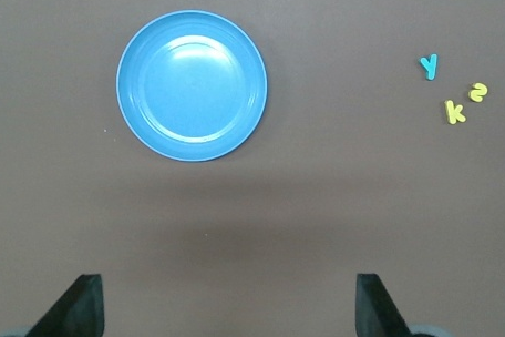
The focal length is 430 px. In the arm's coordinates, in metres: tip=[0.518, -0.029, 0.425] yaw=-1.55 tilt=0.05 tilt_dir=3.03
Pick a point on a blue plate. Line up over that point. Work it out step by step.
Blue plate: pixel (192, 77)
Where the gripper would land: (252, 127)
Error right in the picture: about -0.080 m
Error up in the picture: about 0.068 m
Picture right, in the arm's axes = (cos(yaw), sin(yaw)) = (cos(-1.55), sin(-1.55)) = (0.021, -1.000)
Picture up, in the arm's axes = (-sin(yaw), cos(yaw)) = (1.000, 0.021)
Move = error right * picture right + error up * picture up = -0.080 * (0.021, -1.000) + 0.068 * (1.000, 0.021) = (0.066, 0.081) m
Goal = tip + move = (0.518, -0.029) + (0.066, 0.081) = (0.584, 0.052) m
Length of the move = sqrt(0.066^2 + 0.081^2) = 0.104 m
Lined up to begin with (within 0.02 m)? 0.104 >= 0.02, so no
